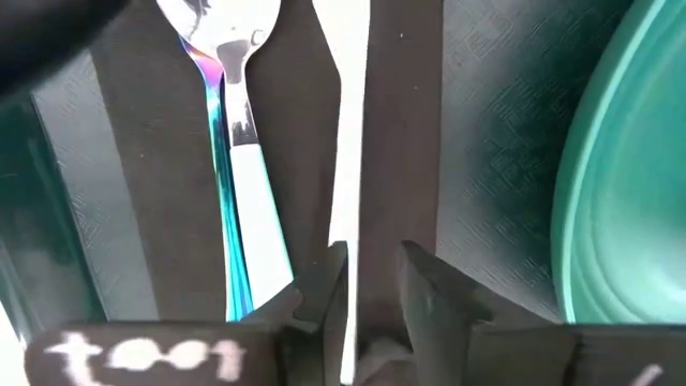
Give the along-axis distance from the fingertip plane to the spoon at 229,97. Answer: The forward distance from the fingertips along the gripper's axis to the spoon at 229,97 is 3.3cm.
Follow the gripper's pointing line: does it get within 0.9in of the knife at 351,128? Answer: no
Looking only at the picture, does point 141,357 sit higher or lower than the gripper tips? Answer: Point 141,357 is lower in the picture.
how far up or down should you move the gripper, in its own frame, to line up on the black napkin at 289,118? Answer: In the end effector's frame, the vertical correction needed to align with the black napkin at 289,118 is 3.8cm up.
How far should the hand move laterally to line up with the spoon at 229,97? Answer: The left-right offset of the spoon at 229,97 with respect to the end effector is 5.2cm left.
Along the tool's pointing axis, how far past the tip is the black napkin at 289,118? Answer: Measured along the approach axis, the fingertips are short of the black napkin at 289,118 by 3.8cm.
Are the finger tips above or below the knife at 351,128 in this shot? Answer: In the shot, the finger tips are below the knife at 351,128.
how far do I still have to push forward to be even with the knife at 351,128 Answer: Only counting the approach direction, the knife at 351,128 is forward of the fingertip plane by 3.8cm.
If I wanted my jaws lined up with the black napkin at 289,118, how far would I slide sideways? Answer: The side-to-side move that centers the gripper on the black napkin at 289,118 is 3.1cm left.
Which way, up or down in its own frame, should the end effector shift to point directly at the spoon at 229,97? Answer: For pointing at the spoon at 229,97, the required vertical shift in the gripper's own frame is up.
